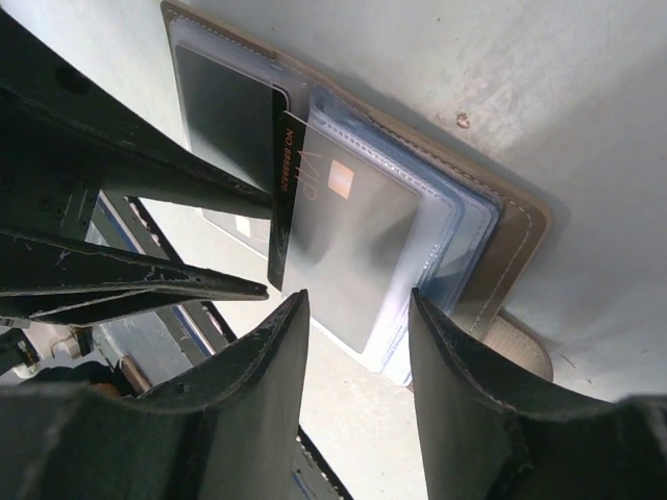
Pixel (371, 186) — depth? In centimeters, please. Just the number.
13.5
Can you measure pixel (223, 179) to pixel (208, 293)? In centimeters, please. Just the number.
4.1
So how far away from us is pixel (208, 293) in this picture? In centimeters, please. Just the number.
16.2
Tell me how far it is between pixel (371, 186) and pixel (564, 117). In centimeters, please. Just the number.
5.7
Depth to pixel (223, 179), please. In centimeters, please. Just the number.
16.3
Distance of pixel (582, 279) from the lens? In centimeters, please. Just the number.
11.0
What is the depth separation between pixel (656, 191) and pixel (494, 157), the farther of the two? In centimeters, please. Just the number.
2.3
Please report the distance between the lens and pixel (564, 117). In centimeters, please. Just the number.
9.5
